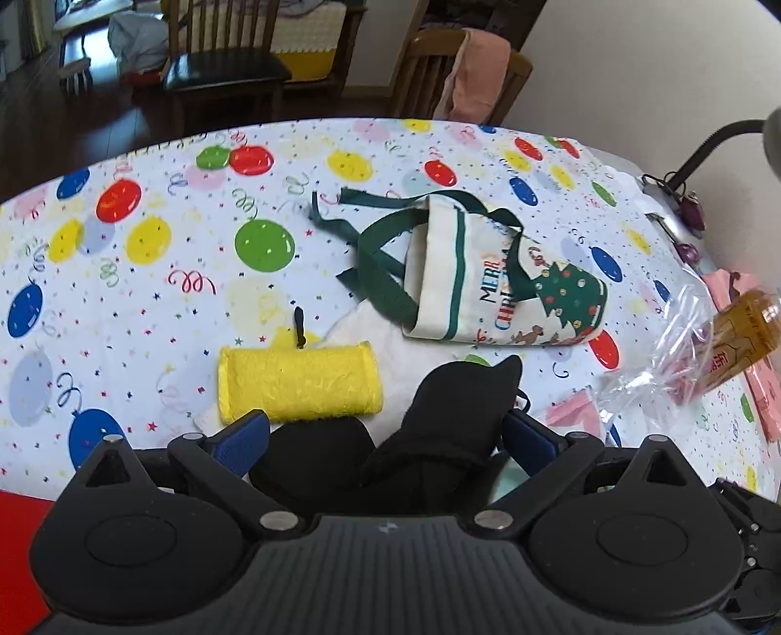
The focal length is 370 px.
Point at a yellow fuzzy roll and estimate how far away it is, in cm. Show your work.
Pixel: (298, 384)
Edge pixels: (298, 350), (301, 419)
Size in the image = sqrt((301 - 298)^2 + (419 - 350)^2) = 69 px
Physical size ≈ 3.7 cm
Distance from the camera = focal length * physical size / size in the image = 370 * 3.7 / 69 = 19.8 cm
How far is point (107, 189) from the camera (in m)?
0.231
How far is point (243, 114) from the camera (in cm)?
134.4
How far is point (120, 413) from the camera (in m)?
0.166
